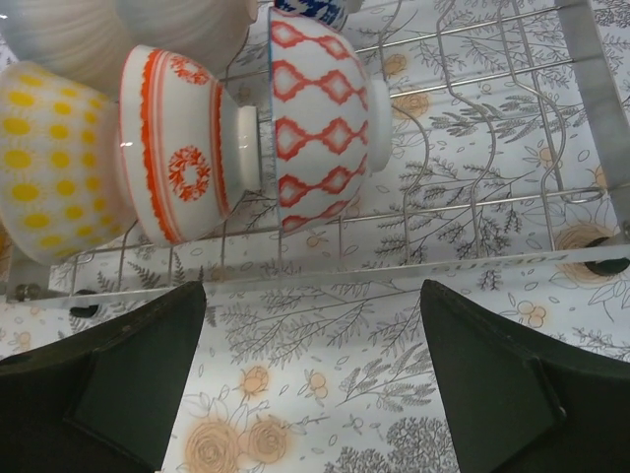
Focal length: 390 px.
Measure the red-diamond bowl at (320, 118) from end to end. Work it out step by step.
True size ≈ 8.7 cm
Edge pixels: (327, 27), (336, 216)
Size in the image = √((336 - 327)² + (216 - 27)²) = 189 px
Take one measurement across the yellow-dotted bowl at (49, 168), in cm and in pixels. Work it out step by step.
True size ≈ 10.1 cm
Edge pixels: (67, 80), (67, 258)
Size in the image = 258 - 80 = 178 px
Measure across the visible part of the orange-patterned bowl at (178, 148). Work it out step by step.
True size ≈ 9.7 cm
Edge pixels: (182, 55), (196, 239)
Size in the image = √((196 - 182)² + (239 - 55)²) = 185 px
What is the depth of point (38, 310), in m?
0.33
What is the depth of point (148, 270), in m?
0.31
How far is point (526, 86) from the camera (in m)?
0.28
